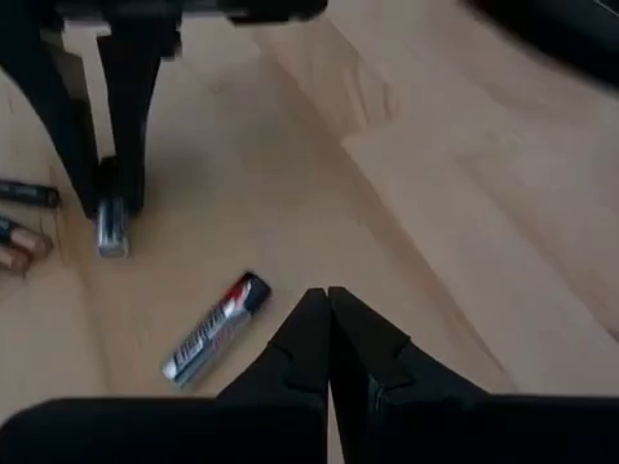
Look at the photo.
Input: Any idea how wide the silvery battery seen at (230, 314) is? Reply in plain English.
Output: Around 1.3 centimeters across.
Input: From the image, estimate how long the silvery battery seen at (230, 314) really is. Reply in plain English.
Output: Somewhere around 4.9 centimeters.
Input: Depth reading at the silvery battery seen at (230, 314)? Reply in plain English.
Output: Maybe 15.8 centimeters.
